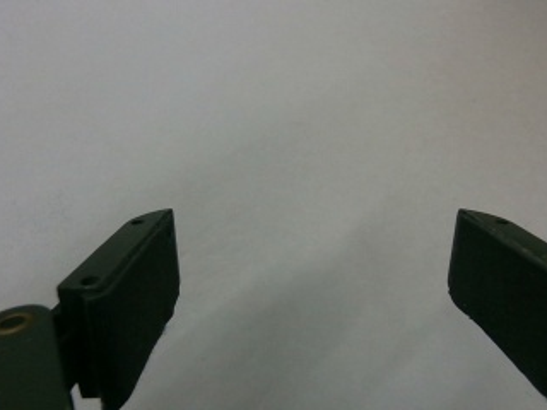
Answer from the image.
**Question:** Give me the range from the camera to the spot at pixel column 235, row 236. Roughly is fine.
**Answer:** 149 mm

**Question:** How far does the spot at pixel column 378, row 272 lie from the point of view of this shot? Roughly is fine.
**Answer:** 140 mm

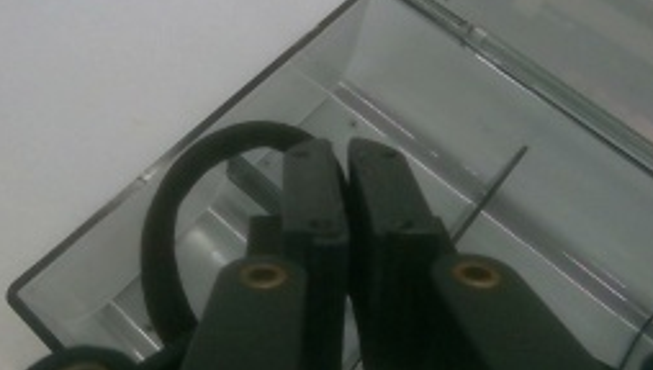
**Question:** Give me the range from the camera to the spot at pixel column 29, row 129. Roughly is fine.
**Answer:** 169 mm

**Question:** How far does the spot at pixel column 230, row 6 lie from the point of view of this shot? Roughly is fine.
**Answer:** 200 mm

